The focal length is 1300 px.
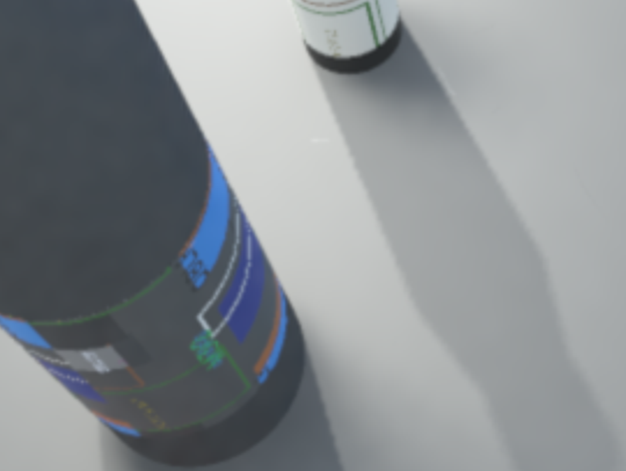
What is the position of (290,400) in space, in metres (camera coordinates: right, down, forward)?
(-0.009, 0.066, 0.525)

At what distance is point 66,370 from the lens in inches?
16.95

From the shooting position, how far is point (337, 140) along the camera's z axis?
578 millimetres

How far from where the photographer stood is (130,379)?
0.433m

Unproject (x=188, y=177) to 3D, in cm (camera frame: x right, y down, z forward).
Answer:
(-3.6, -1.7, 37.9)

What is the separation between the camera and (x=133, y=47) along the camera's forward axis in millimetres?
331

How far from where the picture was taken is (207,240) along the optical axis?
1.322 feet

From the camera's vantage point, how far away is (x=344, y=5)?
0.544m

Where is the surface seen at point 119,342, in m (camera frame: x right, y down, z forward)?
(-0.059, 0.033, 0.407)

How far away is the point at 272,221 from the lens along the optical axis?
0.566 metres

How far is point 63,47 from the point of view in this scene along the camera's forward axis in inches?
12.32

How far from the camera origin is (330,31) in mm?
561
